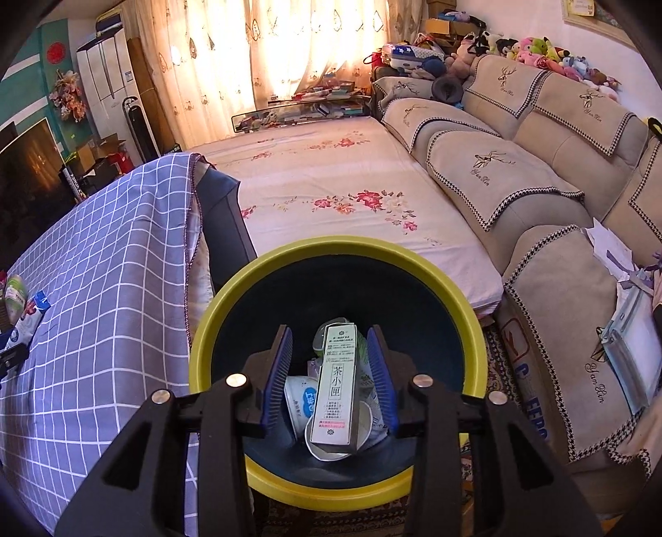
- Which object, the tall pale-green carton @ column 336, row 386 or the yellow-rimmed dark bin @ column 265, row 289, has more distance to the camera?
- the yellow-rimmed dark bin
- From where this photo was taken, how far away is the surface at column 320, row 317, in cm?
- approximately 28.5 cm
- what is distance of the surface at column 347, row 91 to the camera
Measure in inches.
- approximately 74.8 in
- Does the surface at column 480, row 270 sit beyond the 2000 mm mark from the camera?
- no
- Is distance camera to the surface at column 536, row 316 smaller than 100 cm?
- yes
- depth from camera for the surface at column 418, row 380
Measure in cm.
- approximately 7.5 cm
